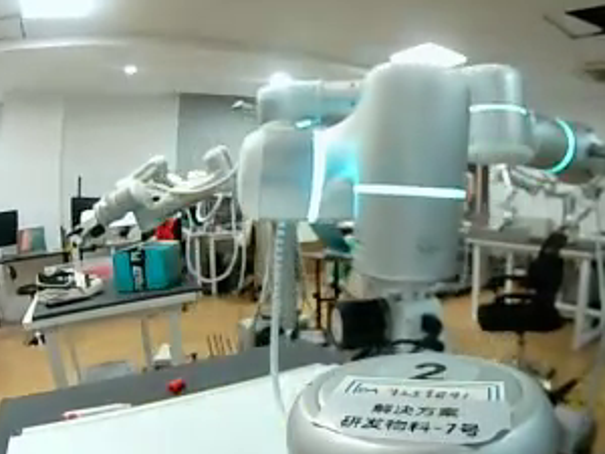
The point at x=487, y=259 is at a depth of 4027 millimetres.
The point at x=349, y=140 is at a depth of 421 millimetres.
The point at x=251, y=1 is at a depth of 3076 millimetres.
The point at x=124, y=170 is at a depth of 4817 millimetres.
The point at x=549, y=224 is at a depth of 3848 millimetres.
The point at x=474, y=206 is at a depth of 4890 millimetres.
